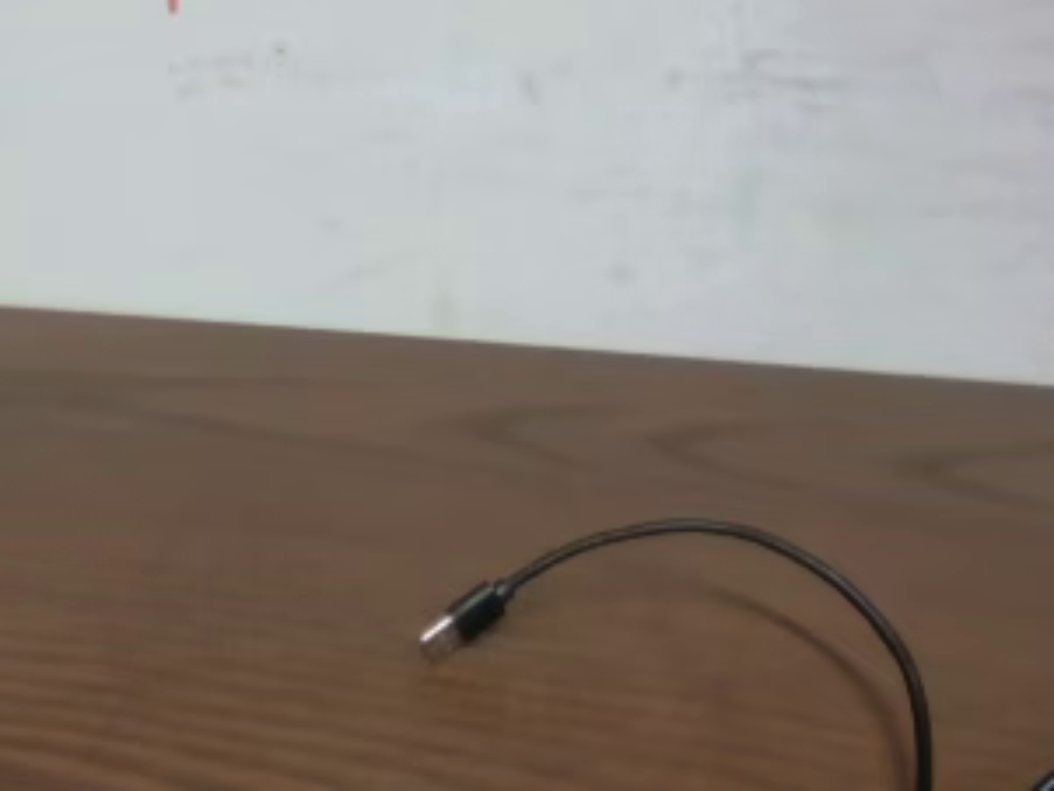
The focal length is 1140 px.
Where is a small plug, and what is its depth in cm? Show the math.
Position in the image: (477, 610)
Edges: (428, 658), (502, 584)
Size in the image = √((502 − 428)² + (658 − 584)²) = 105 px
Physical size ≈ 3.6 cm
Distance = focal length × physical size ÷ size in the image = 1140 × 3.6 ÷ 105 = 39.1 cm
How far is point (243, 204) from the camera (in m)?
0.599
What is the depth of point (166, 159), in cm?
59.1
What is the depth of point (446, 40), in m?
0.542
